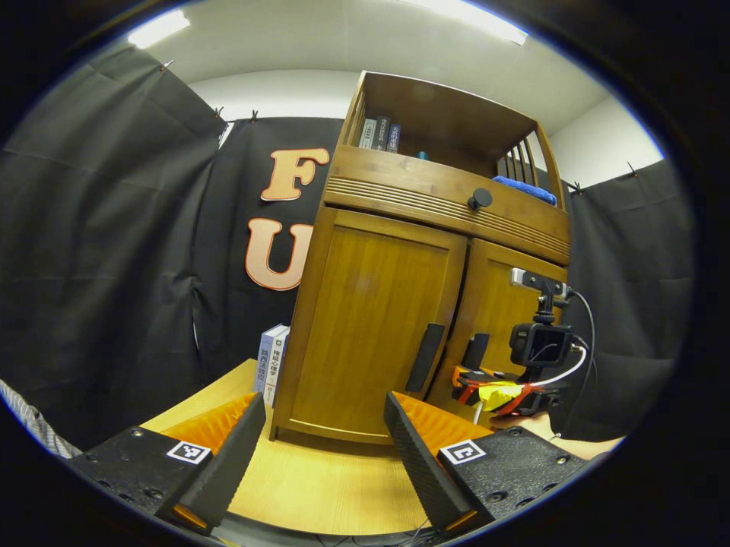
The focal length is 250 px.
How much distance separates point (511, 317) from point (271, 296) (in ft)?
2.816

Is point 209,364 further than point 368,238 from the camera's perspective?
Yes

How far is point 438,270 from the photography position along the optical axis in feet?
1.340

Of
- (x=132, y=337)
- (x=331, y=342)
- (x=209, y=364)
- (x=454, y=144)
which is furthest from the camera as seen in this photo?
(x=209, y=364)

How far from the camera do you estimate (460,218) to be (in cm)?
41.2

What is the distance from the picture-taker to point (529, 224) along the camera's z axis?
417 mm

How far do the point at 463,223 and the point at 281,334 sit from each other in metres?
0.551

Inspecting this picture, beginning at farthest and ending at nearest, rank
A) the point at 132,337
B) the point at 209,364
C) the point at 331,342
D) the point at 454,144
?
the point at 209,364 > the point at 454,144 > the point at 132,337 > the point at 331,342

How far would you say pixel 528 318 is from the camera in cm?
41.3

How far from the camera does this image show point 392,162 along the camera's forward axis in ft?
1.372

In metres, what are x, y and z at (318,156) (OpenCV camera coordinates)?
(-0.184, -0.576, 0.929)

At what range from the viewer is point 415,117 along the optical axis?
0.673m

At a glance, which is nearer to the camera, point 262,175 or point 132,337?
point 132,337

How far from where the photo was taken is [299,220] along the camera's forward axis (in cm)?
92.2

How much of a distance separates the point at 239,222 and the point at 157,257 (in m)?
0.396

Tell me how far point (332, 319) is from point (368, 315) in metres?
0.060

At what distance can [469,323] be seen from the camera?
40.8cm

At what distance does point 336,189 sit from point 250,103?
1.221 m

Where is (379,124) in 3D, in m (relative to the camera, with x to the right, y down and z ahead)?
(0.065, -0.510, 0.608)

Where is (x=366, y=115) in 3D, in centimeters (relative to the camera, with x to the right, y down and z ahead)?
(3.4, -64.3, 70.2)

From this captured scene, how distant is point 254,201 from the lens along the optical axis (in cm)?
92.3

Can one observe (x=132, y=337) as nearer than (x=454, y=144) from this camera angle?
Yes

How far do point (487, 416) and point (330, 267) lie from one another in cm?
50.3
